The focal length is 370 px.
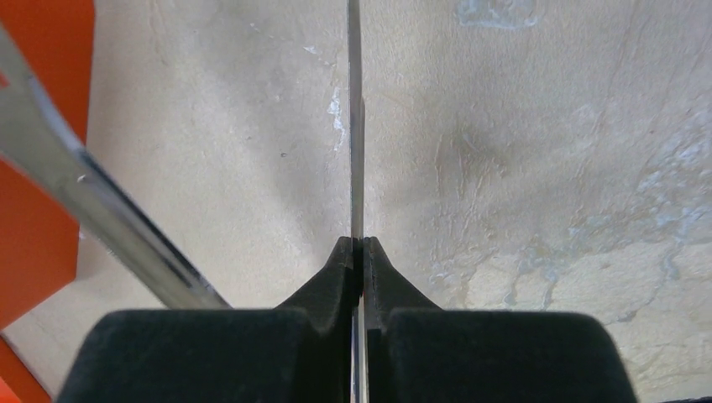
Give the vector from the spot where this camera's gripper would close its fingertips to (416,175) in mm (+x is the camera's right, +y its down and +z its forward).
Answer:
(28, -31, 31)

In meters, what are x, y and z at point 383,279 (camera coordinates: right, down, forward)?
(0.005, 0.019, 0.098)

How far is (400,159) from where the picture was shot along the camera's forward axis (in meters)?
0.178

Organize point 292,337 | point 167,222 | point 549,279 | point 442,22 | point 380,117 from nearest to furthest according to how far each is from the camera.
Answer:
point 292,337, point 442,22, point 380,117, point 549,279, point 167,222

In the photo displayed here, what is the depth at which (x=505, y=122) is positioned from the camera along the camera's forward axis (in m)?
0.163

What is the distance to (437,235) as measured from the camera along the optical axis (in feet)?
0.631

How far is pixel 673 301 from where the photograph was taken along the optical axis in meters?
0.188

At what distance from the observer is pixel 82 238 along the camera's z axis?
231 mm

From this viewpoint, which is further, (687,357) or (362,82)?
(687,357)

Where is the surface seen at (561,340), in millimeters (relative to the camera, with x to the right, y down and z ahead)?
(18, 12, 33)

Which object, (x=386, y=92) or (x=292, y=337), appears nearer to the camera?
(x=292, y=337)

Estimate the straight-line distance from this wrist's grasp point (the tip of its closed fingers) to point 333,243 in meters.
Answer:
0.057

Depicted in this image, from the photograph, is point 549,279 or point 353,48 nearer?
point 353,48

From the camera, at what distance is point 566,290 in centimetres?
19.5

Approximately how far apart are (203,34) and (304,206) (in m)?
0.094

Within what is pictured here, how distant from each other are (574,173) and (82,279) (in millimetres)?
307

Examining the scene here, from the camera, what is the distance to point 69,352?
0.282 meters

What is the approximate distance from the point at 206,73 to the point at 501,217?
6.33 inches

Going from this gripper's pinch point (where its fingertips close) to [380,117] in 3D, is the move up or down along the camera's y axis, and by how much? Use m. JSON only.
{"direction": "up", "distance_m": 0.057}

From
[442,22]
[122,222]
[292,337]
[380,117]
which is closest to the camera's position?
[292,337]

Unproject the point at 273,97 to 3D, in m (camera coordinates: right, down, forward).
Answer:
(-0.043, -0.053, 0.175)

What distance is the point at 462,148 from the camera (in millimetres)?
171

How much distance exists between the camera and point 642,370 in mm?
209

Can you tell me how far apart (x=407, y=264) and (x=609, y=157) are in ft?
0.358

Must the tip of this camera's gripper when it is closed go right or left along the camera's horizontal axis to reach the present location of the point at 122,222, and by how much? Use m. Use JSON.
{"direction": "left", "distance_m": 0.083}

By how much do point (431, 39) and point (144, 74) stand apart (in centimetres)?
13.9
